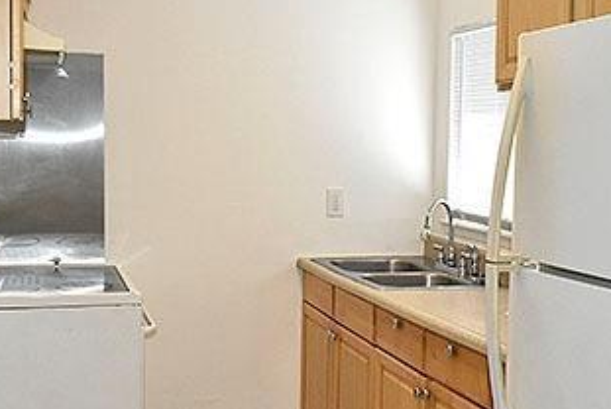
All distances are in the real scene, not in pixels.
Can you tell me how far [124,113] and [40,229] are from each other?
0.60m

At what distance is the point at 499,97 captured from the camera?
3835 millimetres

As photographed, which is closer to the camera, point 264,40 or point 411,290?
point 411,290

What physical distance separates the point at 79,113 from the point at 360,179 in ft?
4.16

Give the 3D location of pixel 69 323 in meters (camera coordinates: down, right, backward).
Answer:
(0.40, -0.79, -3.26)

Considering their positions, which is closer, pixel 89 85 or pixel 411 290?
pixel 411 290

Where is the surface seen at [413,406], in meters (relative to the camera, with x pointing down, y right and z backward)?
(0.64, 0.34, -3.08)

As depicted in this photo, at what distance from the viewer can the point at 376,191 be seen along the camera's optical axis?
14.4 feet

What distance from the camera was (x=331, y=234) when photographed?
14.2 feet

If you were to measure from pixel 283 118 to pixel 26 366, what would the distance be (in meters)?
1.61

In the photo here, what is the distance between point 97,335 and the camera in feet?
10.8

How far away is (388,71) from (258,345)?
1358mm

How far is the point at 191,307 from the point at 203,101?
893mm

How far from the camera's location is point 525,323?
204 centimetres

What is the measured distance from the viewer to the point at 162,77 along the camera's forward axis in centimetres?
409

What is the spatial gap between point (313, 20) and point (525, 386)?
2.54m

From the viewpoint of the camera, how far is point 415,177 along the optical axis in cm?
443

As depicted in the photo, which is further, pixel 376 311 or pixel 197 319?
pixel 197 319

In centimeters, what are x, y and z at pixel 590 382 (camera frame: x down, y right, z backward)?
(33, 53, -180)

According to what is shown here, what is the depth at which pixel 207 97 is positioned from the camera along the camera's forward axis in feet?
13.6

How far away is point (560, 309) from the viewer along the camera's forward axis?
74.5 inches
